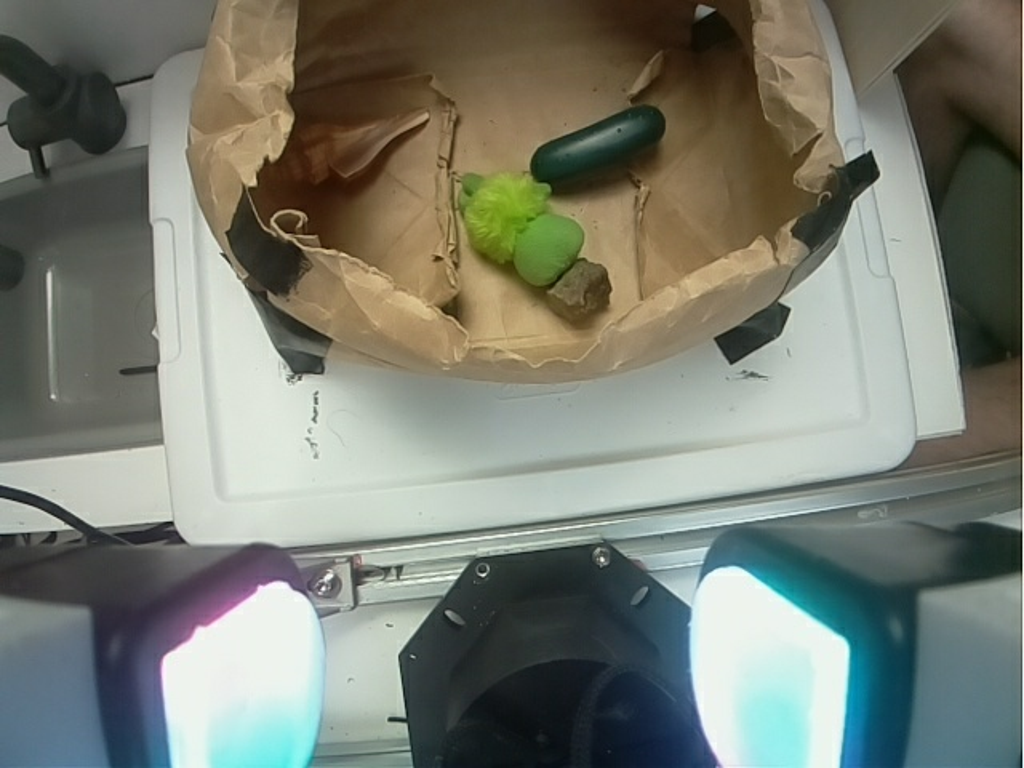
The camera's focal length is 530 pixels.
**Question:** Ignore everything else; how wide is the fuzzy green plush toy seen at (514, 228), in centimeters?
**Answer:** About 4.3 centimeters

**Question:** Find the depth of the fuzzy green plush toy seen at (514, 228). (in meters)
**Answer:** About 0.254 meters

